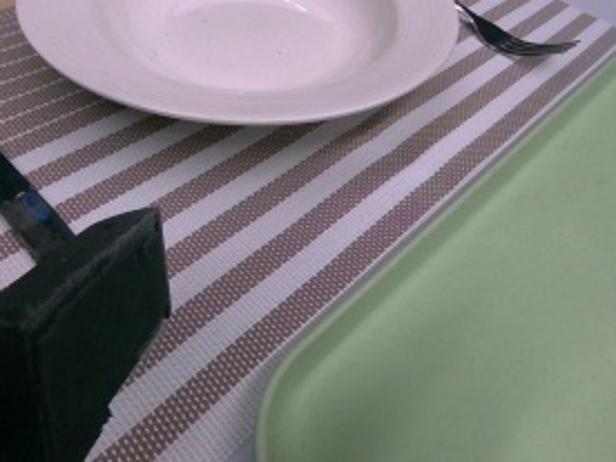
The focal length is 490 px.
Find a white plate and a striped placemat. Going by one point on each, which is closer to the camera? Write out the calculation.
White plate: at (244, 25), depth ≈ 26.8 cm
Striped placemat: at (293, 201), depth ≈ 19.9 cm
Depths: 19.9 < 26.8
Closer: striped placemat
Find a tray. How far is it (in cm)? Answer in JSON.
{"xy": [476, 362], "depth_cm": 16.0}
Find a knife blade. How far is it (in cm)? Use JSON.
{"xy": [32, 219], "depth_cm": 17.6}
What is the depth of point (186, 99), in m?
0.187
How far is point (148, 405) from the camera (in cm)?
14.2
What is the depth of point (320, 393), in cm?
14.7
